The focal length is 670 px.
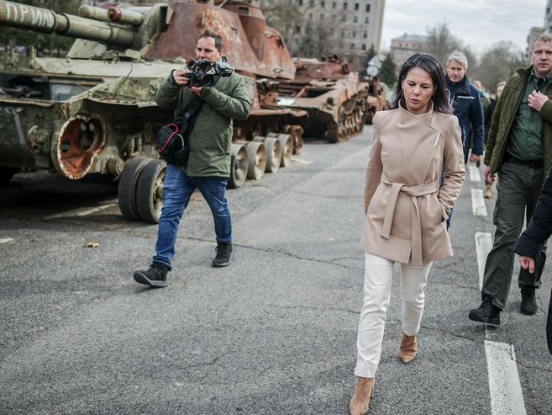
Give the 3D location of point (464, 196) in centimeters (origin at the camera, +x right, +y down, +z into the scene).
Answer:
(305, -18, 1062)

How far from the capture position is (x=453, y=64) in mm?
7079

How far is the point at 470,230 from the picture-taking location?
7944 mm

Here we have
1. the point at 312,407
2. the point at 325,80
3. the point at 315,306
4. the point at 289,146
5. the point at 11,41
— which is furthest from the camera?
the point at 11,41

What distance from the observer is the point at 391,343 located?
4256 millimetres

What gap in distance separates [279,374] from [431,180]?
4.50ft

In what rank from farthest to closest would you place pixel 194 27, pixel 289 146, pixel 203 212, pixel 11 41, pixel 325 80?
1. pixel 11 41
2. pixel 325 80
3. pixel 289 146
4. pixel 194 27
5. pixel 203 212

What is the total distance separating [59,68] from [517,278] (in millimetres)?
5766

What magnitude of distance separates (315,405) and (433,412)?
1.98ft

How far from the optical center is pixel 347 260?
20.7ft

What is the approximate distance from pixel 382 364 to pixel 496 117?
81.9 inches

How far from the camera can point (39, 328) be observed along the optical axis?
4.37 m

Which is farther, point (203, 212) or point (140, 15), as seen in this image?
point (140, 15)

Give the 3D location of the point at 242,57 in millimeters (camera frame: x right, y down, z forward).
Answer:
(-546, -2463, 11059)

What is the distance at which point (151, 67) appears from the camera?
8526 millimetres

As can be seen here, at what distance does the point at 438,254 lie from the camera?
347 cm

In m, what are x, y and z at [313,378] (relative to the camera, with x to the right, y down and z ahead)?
(0.21, 0.95, 3.70)

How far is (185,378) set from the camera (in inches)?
145

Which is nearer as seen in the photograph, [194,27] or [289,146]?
[194,27]

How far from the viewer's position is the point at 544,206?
296 cm

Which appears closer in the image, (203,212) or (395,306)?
(395,306)

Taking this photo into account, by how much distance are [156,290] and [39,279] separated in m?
0.97

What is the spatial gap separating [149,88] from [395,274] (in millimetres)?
3632
